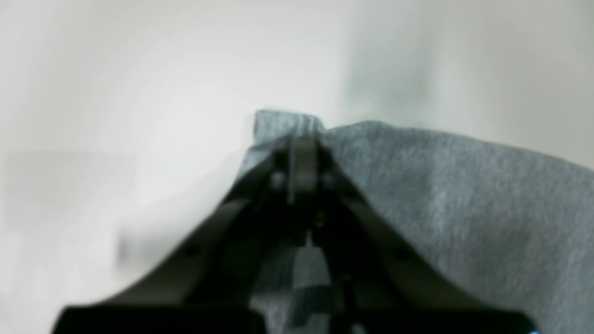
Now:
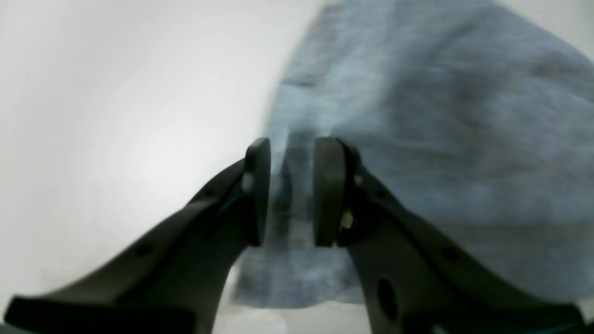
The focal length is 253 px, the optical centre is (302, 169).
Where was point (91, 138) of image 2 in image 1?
out of view
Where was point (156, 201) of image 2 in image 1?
out of view
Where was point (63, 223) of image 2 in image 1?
out of view
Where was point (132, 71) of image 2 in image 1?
out of view
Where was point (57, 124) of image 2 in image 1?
out of view
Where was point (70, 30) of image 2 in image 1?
out of view
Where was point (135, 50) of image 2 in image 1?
out of view
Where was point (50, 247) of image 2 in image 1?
out of view
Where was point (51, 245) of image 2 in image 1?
out of view
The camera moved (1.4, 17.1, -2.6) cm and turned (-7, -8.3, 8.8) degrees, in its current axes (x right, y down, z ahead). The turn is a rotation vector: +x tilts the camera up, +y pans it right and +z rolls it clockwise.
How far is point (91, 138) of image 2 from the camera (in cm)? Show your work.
In image 1: out of view, so can't triangulate
Depth ≈ 14.1 cm
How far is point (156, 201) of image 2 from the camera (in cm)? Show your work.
In image 1: out of view, so can't triangulate
Depth ≈ 14.7 cm
